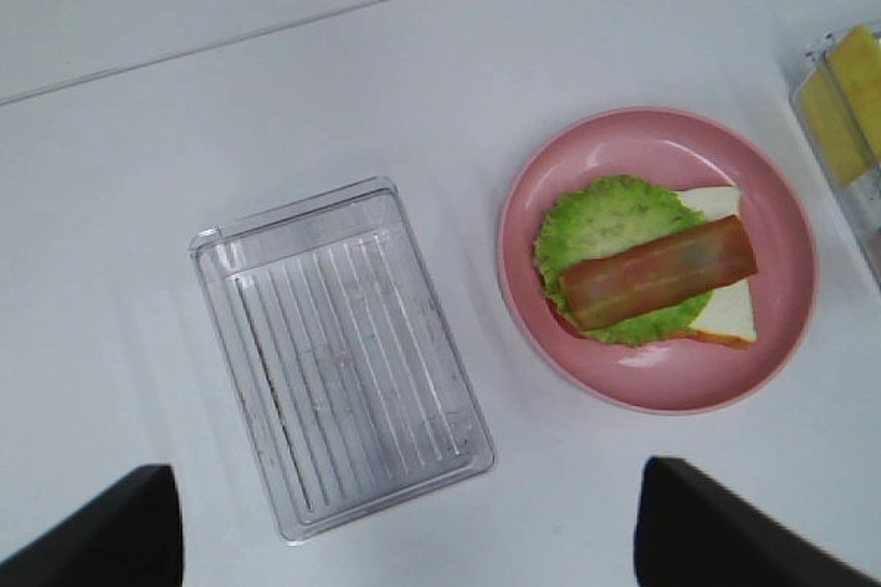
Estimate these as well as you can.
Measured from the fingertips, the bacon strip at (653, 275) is 15.1 in away.
